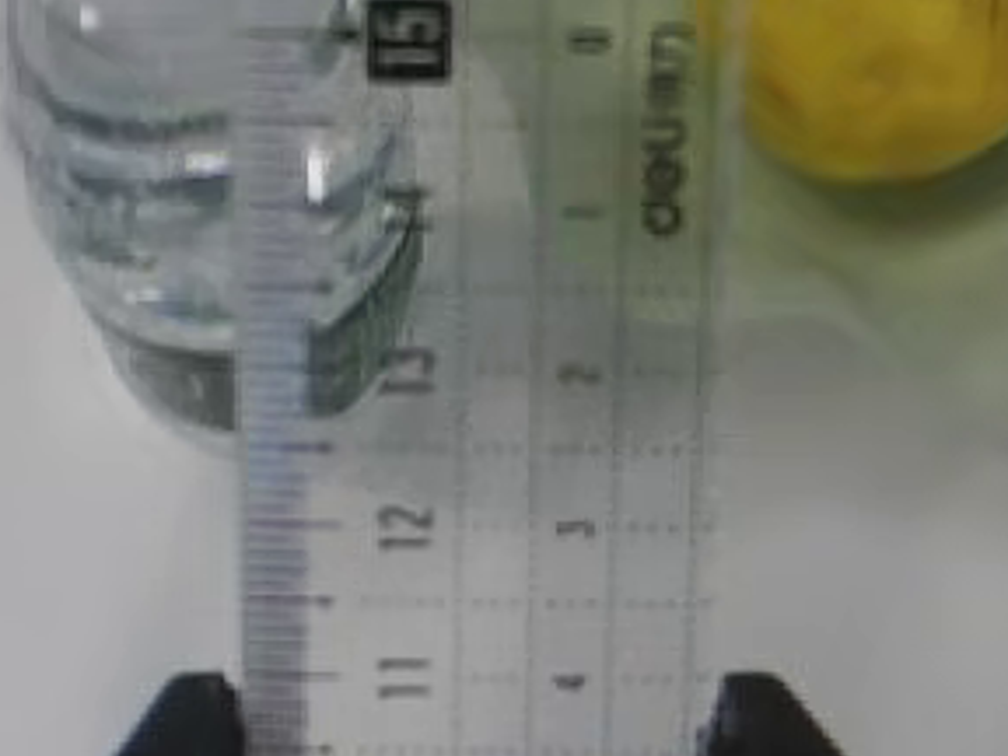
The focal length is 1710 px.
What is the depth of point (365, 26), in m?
0.106
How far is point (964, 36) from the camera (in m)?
0.311
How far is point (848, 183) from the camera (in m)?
0.360
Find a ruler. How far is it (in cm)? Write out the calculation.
Position in the image: (477, 677)
Edge pixels: (246, 612), (705, 612)
Size in pixels = 705 − 246 = 459 px
Physical size ≈ 3.1 cm
Depth = focal length × physical size ÷ size in pixels = 1710 × 3.1 ÷ 459 = 11.5 cm
